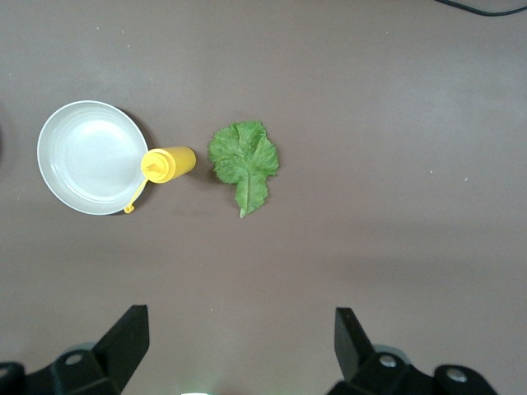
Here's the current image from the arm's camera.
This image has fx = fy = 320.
The green lettuce leaf near x=244, y=160 — how far ahead of the fingertips along the approach axis in centimeters? No need to be exact.
Answer:
40 cm in the pointing direction.
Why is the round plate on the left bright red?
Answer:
It is white, not red.
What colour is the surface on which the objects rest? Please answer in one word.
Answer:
Grey
In this image, is the yellow squeeze bottle near x=169, y=163 less than 60 cm from the tips of the fingers? Return a boolean.
Answer:
true
Gripper-frame vertical error to the green lettuce leaf near x=244, y=160 in centimeters? No need to be exact.
Answer:
Move 8 cm up.
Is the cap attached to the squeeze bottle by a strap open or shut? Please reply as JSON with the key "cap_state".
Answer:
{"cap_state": "open"}
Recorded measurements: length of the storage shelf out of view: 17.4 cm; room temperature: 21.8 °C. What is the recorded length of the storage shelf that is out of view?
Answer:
17.4 cm
